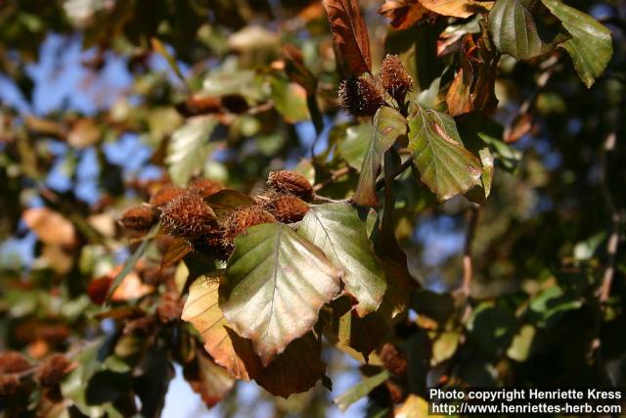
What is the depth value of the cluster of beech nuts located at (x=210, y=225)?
approximately 41.7 centimetres
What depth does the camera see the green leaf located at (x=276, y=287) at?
approximately 38.2 centimetres
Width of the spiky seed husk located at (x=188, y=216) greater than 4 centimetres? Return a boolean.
false
